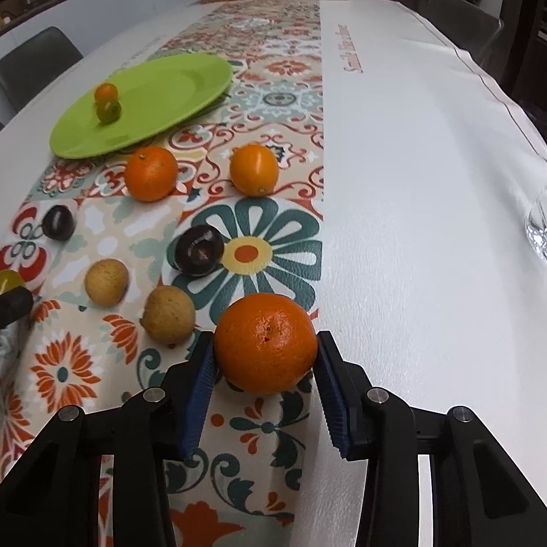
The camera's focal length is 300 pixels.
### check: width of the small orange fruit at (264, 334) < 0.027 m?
no

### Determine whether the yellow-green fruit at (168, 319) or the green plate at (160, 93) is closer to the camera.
the yellow-green fruit

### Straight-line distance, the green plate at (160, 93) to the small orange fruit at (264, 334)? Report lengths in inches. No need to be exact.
12 in

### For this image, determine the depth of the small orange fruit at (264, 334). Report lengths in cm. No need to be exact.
10 cm

